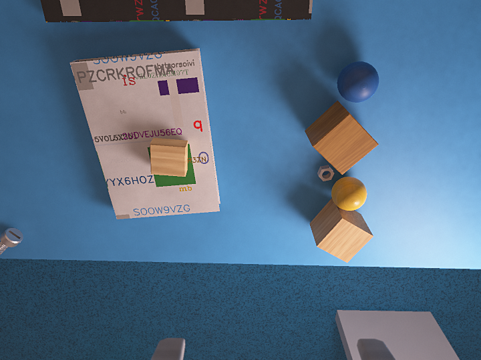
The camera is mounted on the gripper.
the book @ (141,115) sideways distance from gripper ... Left: 4.3 inches
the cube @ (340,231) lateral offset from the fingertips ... Right: 4.3 inches
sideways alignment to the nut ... Right: 3.8 inches
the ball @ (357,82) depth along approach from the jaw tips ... 10.8 inches
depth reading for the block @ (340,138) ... 13.9 inches
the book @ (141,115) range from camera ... 14.5 inches
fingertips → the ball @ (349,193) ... 12.6 inches
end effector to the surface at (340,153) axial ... 10.5 inches
